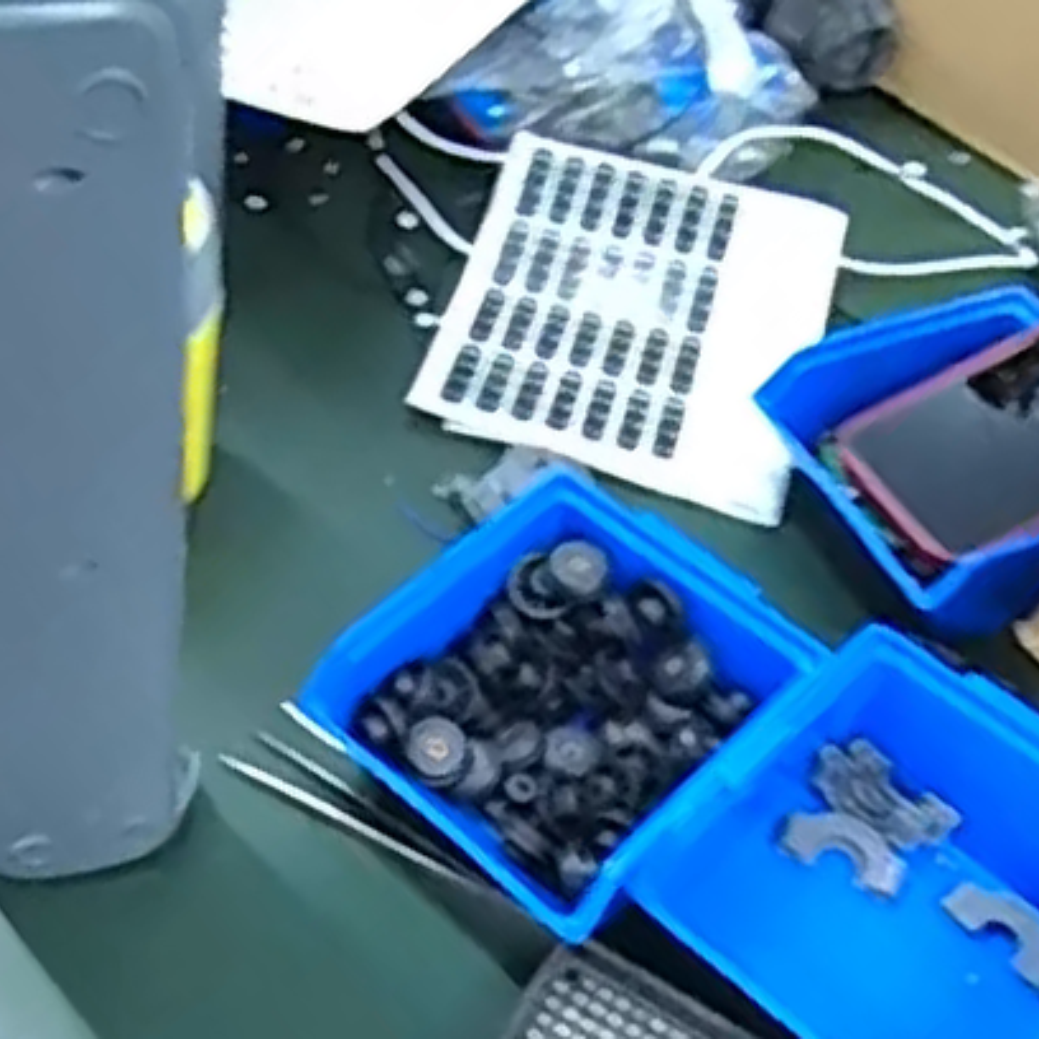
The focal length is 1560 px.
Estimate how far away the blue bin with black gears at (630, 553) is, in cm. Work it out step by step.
Edge pixels: (683, 535), (430, 827)
Actual size: about 12.9 cm
Apparent size = sqrt((683 - 430)^2 + (827 - 535)^2) = 386 px
Depth = focal length * actual size / apparent size = 1560 * 12.9 / 386 = 52.1 cm
